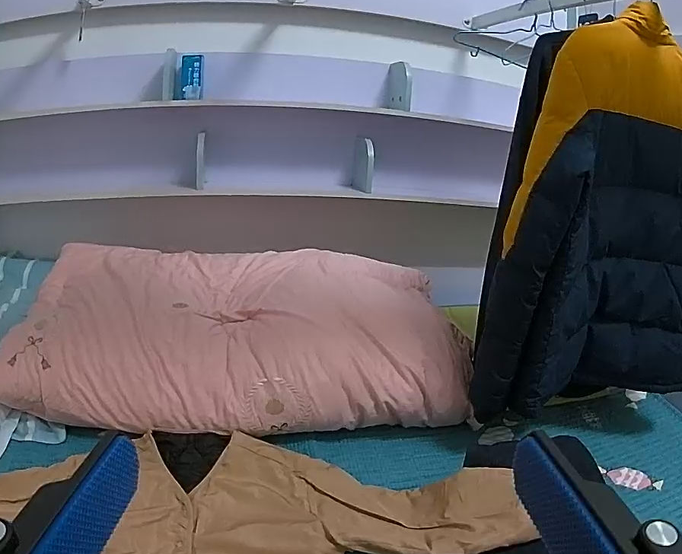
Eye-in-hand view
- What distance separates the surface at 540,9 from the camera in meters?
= 0.910
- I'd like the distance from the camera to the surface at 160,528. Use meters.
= 0.576
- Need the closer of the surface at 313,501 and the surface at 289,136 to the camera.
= surface at 313,501
